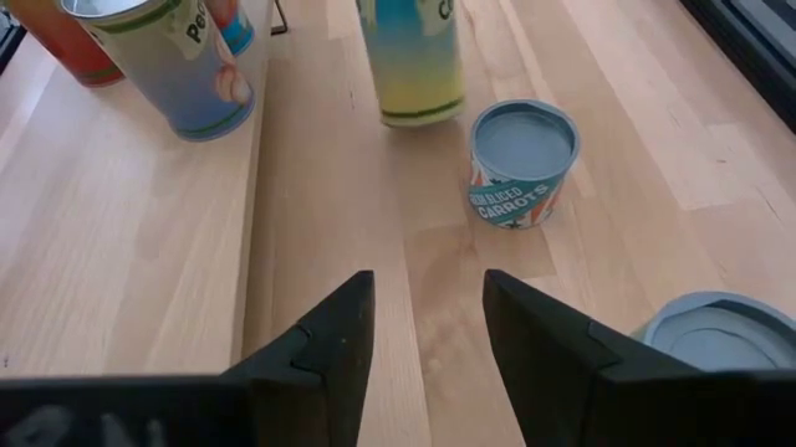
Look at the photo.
In a left-to-right scan of the image, is the blue lid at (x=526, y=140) met before or after the midpoint?
(A) after
(B) before
=> A
Of the two upright gridlines in a rule-of-thirds overlay, which one, left or right, is more distant from the blue lid?
(A) right
(B) left
=> B
